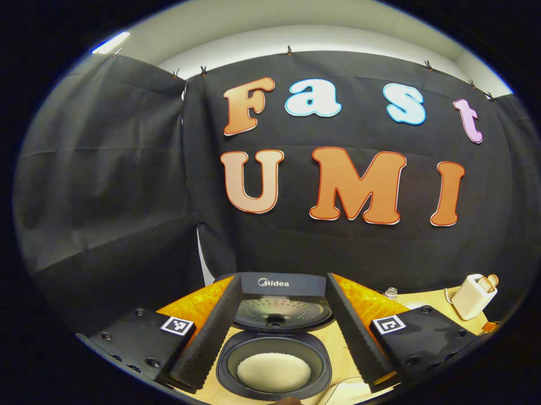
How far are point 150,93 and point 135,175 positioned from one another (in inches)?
21.55

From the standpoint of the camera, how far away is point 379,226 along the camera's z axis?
1.940 ft

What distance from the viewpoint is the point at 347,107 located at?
1.900 feet

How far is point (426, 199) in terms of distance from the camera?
1.584 ft

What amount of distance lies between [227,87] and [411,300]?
1554 mm

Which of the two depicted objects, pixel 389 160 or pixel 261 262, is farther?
pixel 261 262

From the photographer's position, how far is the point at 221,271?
1.12 meters

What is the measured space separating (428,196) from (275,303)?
0.66 metres

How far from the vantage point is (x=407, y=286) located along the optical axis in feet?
1.72

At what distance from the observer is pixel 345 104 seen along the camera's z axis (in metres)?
0.58

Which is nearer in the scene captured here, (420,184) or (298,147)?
(420,184)

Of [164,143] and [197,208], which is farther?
[197,208]

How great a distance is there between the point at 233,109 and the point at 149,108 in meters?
0.47

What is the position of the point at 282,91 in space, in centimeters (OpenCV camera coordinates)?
(4.6, -59.3, 69.5)

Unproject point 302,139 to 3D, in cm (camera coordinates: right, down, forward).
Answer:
(12.7, -29.2, 68.6)

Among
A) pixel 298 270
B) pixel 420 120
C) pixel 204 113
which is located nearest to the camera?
pixel 420 120

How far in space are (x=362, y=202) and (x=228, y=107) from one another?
2.784 ft

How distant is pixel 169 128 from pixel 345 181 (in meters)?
0.97

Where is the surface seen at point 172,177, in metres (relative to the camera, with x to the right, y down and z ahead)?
(-0.535, -0.156, 0.873)

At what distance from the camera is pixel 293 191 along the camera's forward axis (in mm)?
740

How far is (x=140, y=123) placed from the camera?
625 millimetres

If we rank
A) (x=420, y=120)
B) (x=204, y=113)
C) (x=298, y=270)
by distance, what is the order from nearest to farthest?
(x=420, y=120) < (x=298, y=270) < (x=204, y=113)

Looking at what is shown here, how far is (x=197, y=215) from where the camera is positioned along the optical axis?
1050 millimetres
